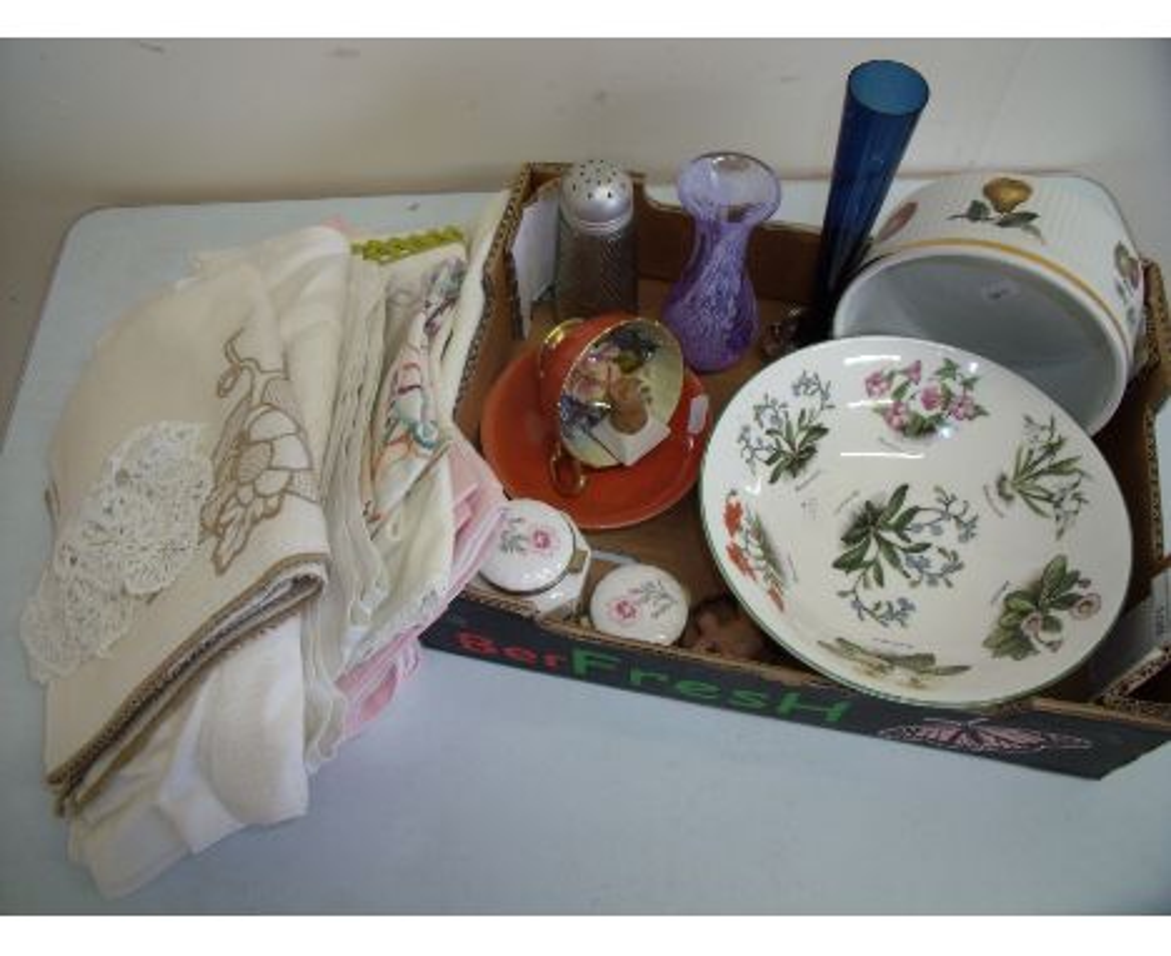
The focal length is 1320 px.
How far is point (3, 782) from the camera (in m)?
0.736
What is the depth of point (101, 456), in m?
0.758
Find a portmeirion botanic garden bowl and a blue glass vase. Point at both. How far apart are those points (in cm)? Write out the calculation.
Portmeirion botanic garden bowl: at (917, 519), depth: about 80.5 cm
Blue glass vase: at (861, 176), depth: about 76.4 cm
Gap in the image plane: about 20.4 cm
Depth gap = 80.5 - 76.4 = 4.1 cm
Distance = sqrt(gap in the image plane^2 + depth gap^2) = sqrt(20.4^2 + 4.1^2) = 20.8 cm
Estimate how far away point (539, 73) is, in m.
0.877
